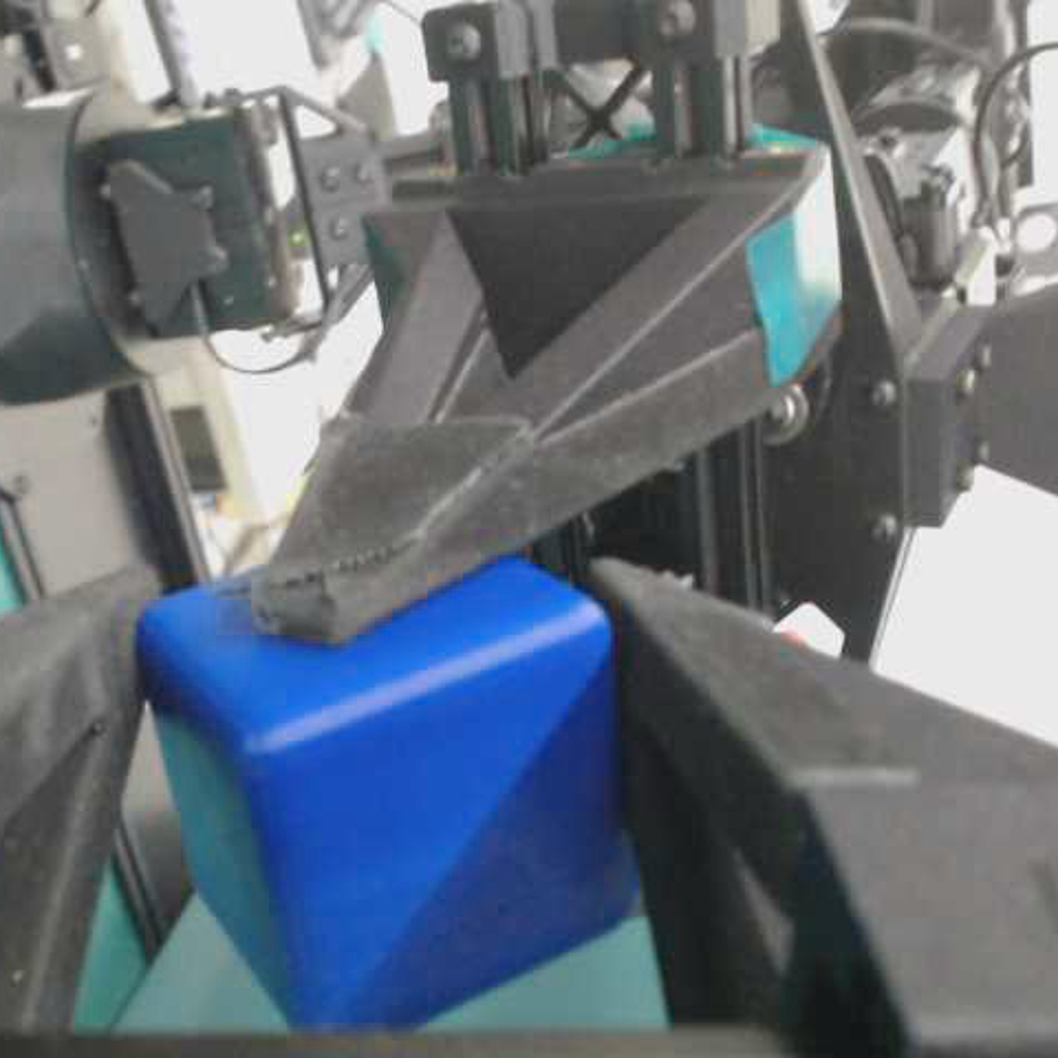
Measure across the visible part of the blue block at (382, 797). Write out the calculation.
Actual size ≈ 4.3 cm
Edge pixels: (182, 819), (618, 773)
Size in the image = √((618 − 182)² + (819 − 773)²) = 438 px
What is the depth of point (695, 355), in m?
0.157
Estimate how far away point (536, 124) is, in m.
0.199
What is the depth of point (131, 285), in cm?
57.3
